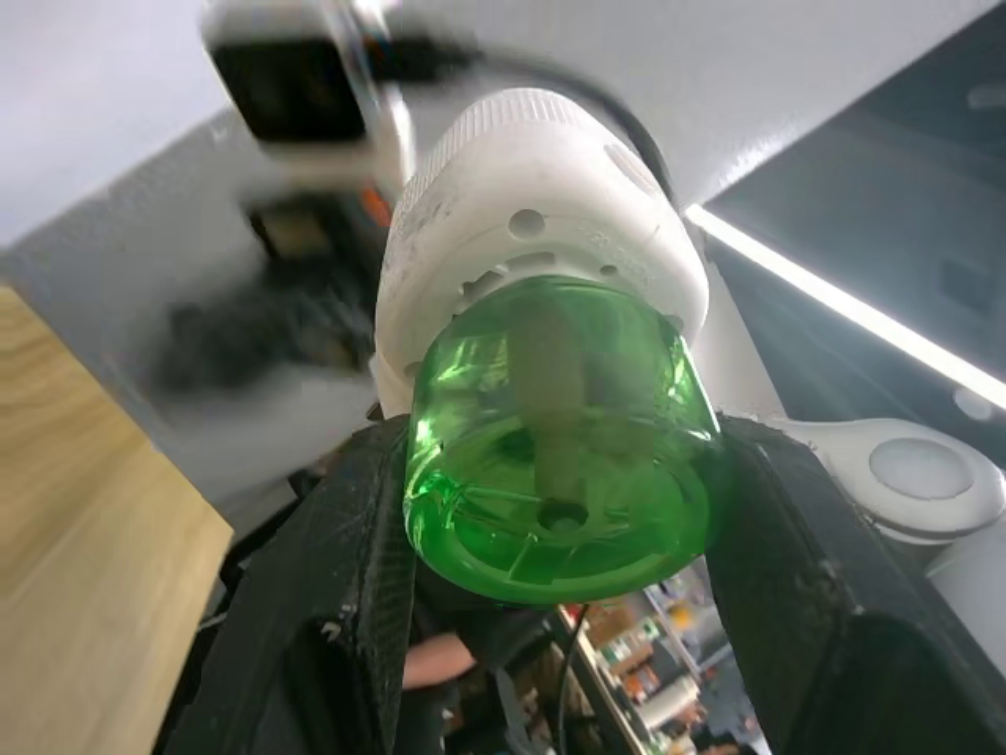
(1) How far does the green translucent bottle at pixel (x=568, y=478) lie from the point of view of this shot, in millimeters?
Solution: around 77 millimeters
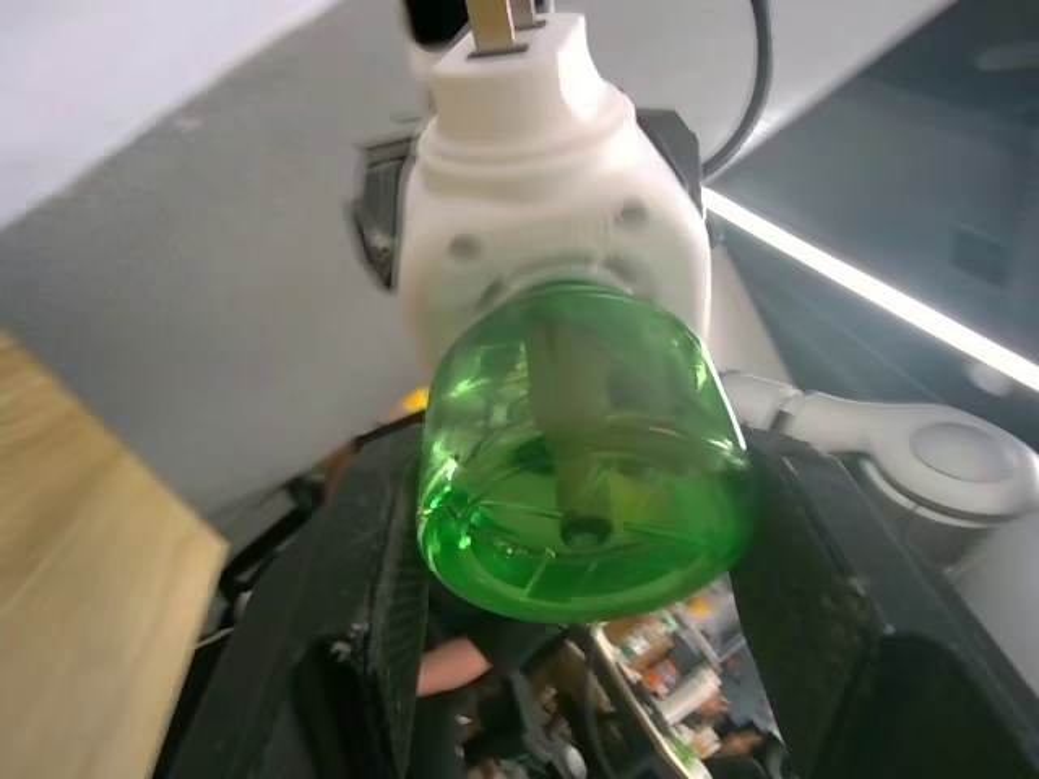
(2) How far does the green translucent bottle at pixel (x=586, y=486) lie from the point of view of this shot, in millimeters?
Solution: around 75 millimeters
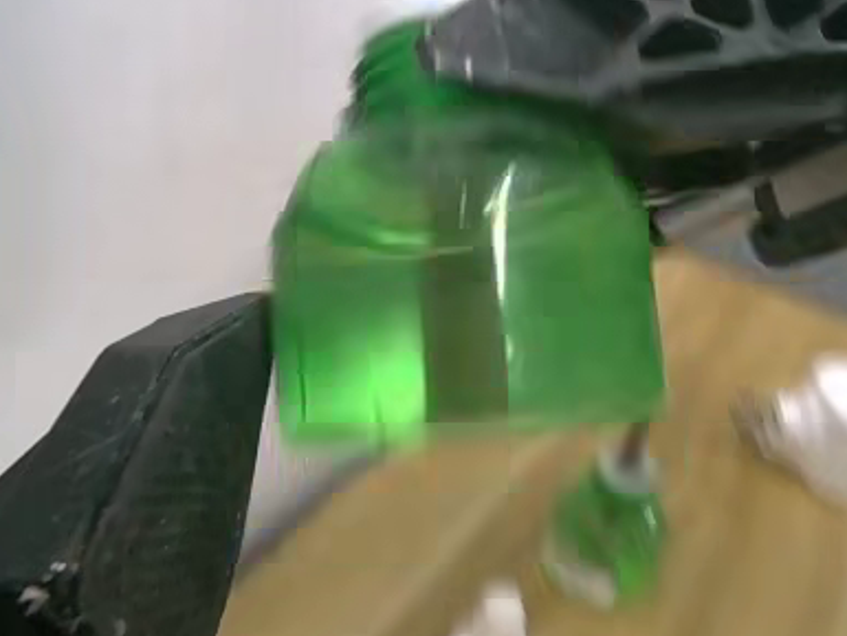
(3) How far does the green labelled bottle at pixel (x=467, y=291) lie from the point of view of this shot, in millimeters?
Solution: around 91 millimeters
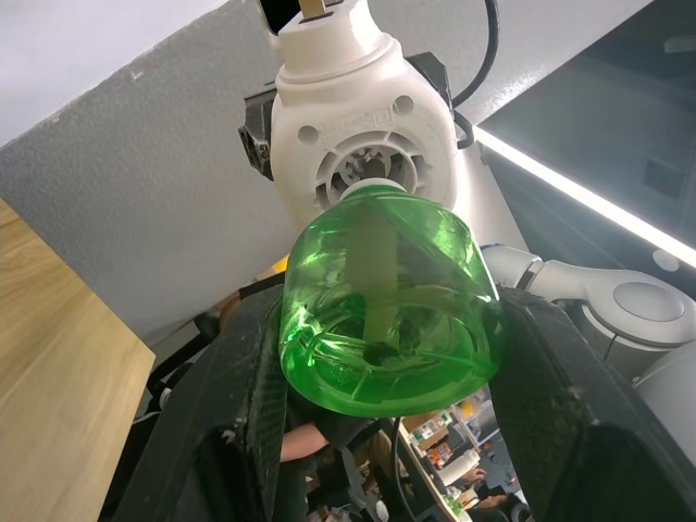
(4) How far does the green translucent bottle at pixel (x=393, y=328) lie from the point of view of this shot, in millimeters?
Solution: around 77 millimeters
